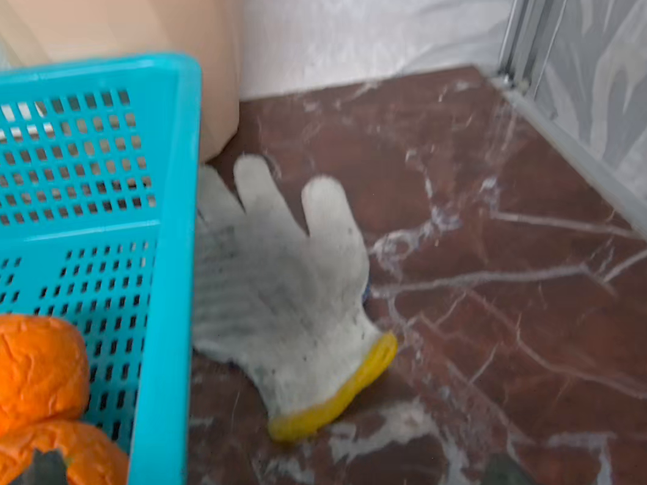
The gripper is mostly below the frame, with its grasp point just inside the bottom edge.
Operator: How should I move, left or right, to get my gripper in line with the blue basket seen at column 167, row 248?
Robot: left
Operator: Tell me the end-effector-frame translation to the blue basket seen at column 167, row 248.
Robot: left 3.6 cm, up 2.2 cm and forward 6.0 cm
